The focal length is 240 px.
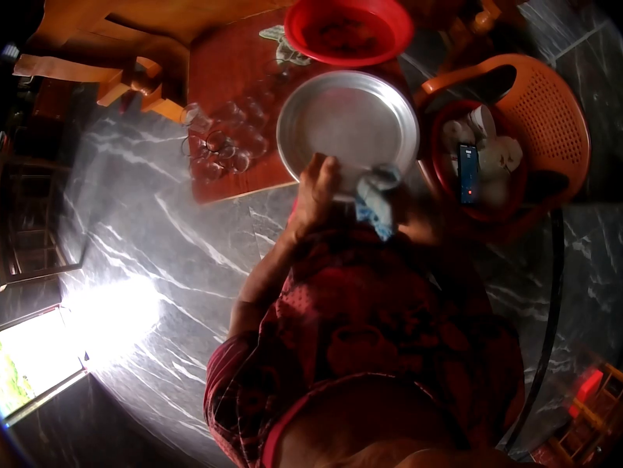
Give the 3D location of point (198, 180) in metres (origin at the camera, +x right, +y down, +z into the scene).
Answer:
(-0.286, -0.135, 0.549)

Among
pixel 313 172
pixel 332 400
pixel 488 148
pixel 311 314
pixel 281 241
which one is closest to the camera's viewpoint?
pixel 332 400

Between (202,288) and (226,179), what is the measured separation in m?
0.74

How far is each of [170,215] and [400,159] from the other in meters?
1.13

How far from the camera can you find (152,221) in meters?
1.12

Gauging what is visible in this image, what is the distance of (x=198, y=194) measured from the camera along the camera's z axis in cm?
55.5

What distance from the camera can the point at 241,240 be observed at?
1.04 m

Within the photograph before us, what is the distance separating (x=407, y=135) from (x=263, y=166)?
34.2 cm

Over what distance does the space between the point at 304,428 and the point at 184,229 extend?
1.15 metres

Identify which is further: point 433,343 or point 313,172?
point 313,172

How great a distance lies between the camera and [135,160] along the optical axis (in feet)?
3.77

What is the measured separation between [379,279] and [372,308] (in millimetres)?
58

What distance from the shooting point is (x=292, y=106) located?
0.51 m

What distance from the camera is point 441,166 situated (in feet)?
1.76

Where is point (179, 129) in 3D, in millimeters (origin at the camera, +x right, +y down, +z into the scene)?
(-707, -558, 1050)

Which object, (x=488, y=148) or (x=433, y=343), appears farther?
(x=488, y=148)

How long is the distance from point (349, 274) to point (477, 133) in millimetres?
539

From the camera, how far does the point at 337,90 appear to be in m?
0.50

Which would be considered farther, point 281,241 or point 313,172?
point 281,241

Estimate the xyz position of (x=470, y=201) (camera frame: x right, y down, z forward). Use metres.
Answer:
(0.413, -0.084, 0.520)

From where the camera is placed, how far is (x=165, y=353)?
1.18 m

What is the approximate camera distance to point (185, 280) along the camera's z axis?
108.2 centimetres

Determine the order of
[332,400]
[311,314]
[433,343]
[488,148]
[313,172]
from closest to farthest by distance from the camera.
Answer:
[332,400] < [433,343] < [311,314] < [313,172] < [488,148]
